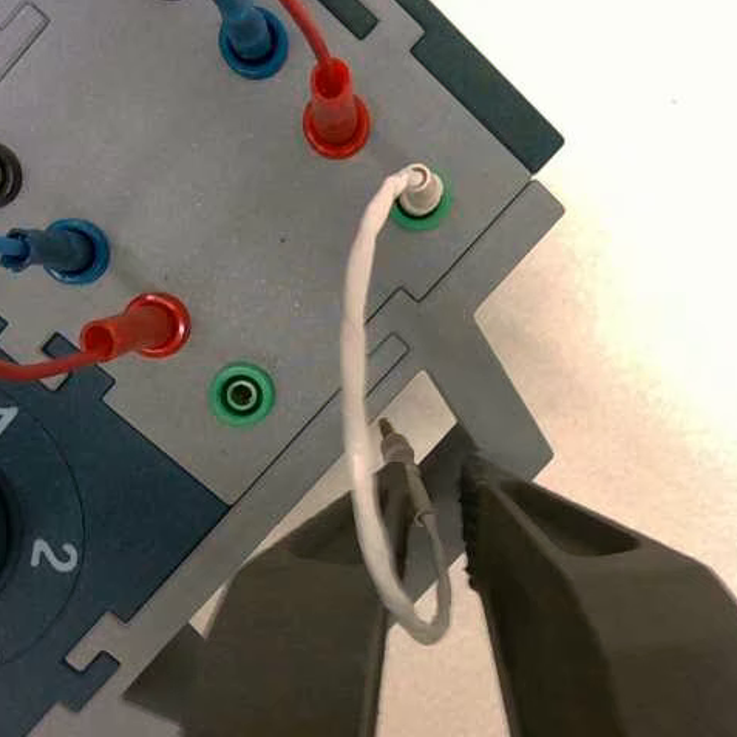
If I add a logo on one half, which half makes it overlap the red plug, right or left?
Left
In a mirror-image copy of the picture, is the grey handle farther right than the empty green socket?
No
If a robot misplaced the grey handle onto the red plug's location, which direction in the image fixes it, left or right?
Right
With 12 o'clock as straight ahead, which is closer to the direction of the empty green socket for a viewer at the camera looking where it looks: 3 o'clock or 9 o'clock?
9 o'clock
